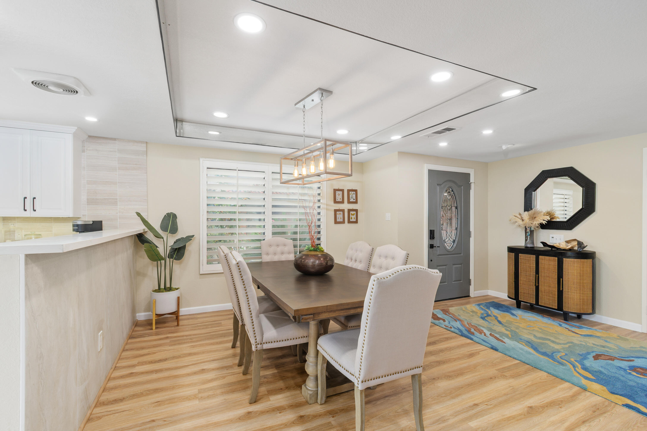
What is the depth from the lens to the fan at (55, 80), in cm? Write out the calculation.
Opposite edges: (12, 68), (89, 95)
True span across the line of sight: about 60.2 cm
Apparent span = sqrt((89 - 12)^2 + (95 - 68)^2) = 82 px
Focal length: about 290 px
Distance = focal length * true span / apparent span = 290 * 60.2 / 82 = 212.9 cm
